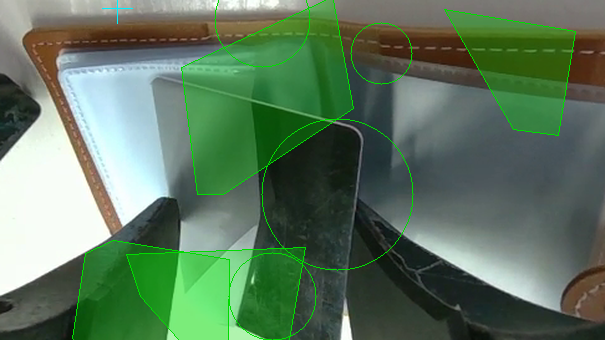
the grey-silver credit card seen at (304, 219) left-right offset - Right by 1.2 cm
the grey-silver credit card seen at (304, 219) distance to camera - 13.5 cm
